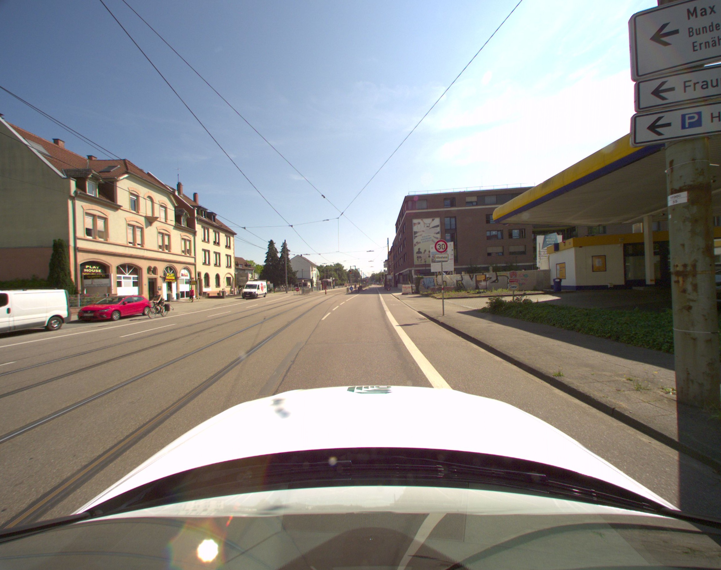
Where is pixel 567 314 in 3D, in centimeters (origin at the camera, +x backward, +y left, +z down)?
(-801, -600, 90)

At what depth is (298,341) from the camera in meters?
7.44

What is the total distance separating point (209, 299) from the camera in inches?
1455

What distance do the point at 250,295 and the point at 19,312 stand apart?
88.5 ft

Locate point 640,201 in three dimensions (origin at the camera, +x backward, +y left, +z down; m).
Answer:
(-13.33, -13.59, -3.98)

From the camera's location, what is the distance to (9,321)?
36.2 feet

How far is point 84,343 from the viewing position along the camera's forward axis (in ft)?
28.0

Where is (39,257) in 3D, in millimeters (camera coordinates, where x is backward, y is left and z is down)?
(-20838, 25205, -1955)

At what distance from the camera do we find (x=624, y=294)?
14879 millimetres

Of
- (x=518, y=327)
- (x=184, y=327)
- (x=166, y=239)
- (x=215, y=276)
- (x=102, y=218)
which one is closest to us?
(x=518, y=327)

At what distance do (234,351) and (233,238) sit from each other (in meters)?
48.6

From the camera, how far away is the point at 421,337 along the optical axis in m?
7.75

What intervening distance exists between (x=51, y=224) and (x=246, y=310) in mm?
17063

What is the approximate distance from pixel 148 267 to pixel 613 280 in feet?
134

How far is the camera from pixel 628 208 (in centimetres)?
1471

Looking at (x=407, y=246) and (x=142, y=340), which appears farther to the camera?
(x=407, y=246)

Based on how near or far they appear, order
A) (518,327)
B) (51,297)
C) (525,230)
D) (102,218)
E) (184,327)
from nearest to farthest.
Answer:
(518,327)
(184,327)
(51,297)
(102,218)
(525,230)

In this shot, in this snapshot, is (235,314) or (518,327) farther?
(235,314)

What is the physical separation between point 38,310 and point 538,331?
1998cm

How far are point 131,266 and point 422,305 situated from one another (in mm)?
28793

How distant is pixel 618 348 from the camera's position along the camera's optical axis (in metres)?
5.37

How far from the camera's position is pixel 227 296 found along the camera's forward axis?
40070 millimetres
